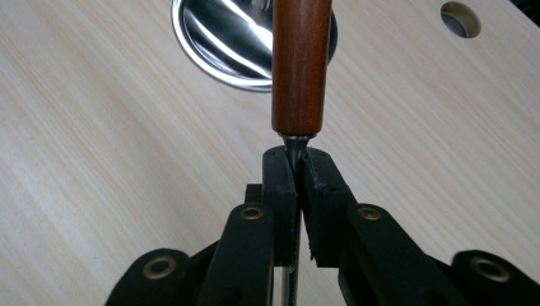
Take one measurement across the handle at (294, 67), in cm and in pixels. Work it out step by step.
Physical size ≈ 1.6 cm
Edges: (272, 67), (324, 68)
Size in pixels = √((324 − 272)² + (68 − 67)²) = 52 px
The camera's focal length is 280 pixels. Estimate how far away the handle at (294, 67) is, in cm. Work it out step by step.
Depth = focal length × physical size ÷ size in pixels = 280 × 1.6 ÷ 52 = 8.6 cm
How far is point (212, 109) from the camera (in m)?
0.22
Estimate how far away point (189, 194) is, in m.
0.19
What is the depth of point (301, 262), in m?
0.20
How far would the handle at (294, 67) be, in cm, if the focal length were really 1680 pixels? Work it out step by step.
Depth = focal length × physical size ÷ size in pixels = 1680 × 1.6 ÷ 52 = 51.7 cm
